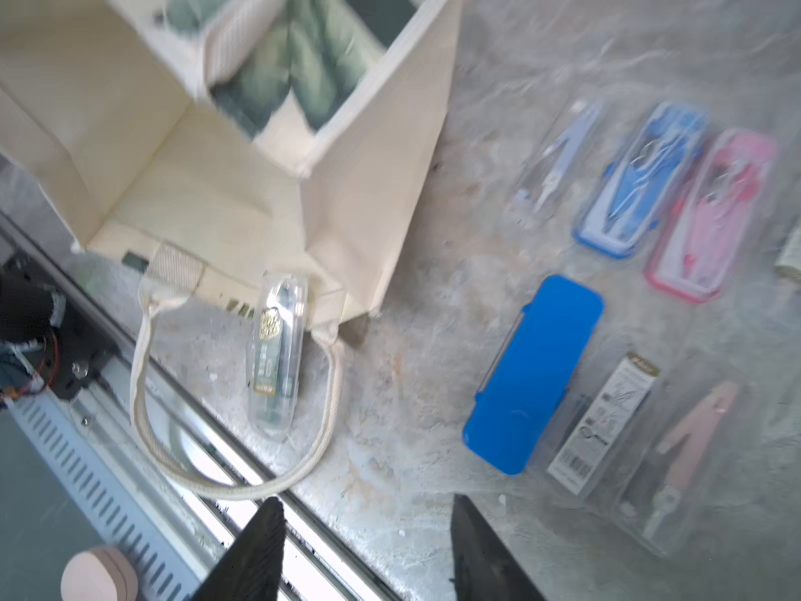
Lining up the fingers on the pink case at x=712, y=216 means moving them twenty-nine centimetres right and three centimetres up.
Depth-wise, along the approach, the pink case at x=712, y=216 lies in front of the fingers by twenty-three centimetres.
